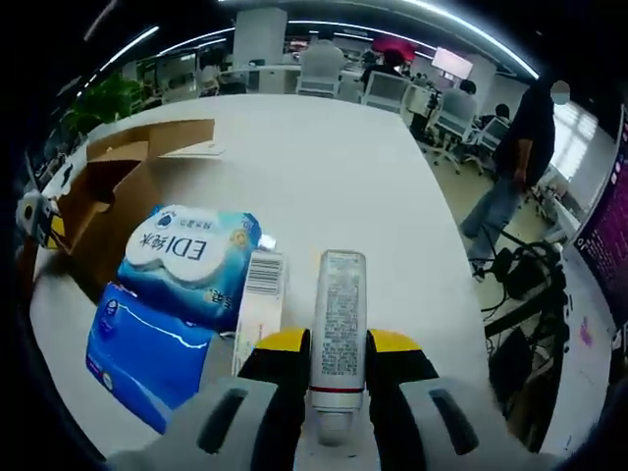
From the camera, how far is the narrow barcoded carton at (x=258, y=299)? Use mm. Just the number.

115

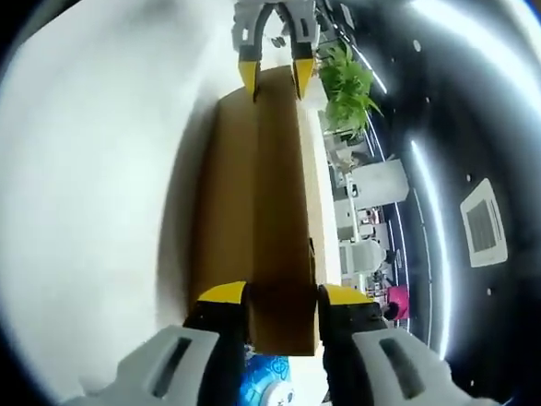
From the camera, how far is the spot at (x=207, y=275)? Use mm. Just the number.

137

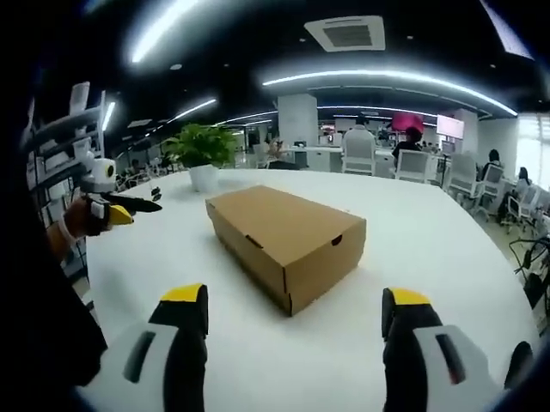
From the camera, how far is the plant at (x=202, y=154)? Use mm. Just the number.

681

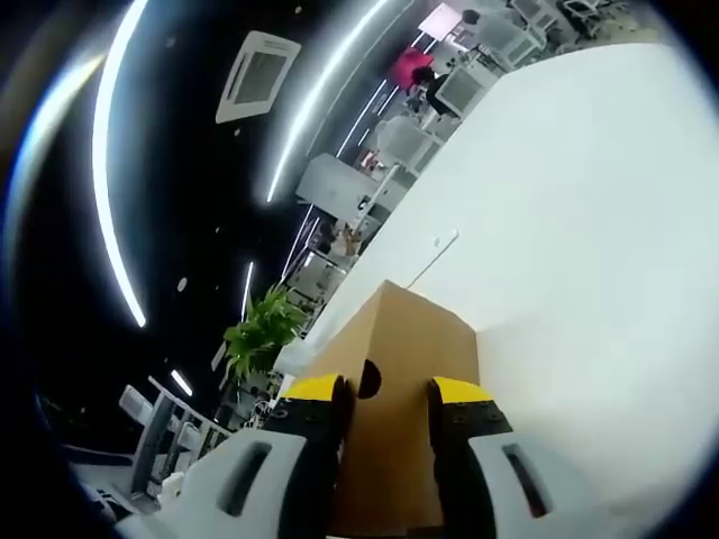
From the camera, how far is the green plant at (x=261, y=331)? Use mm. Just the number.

677

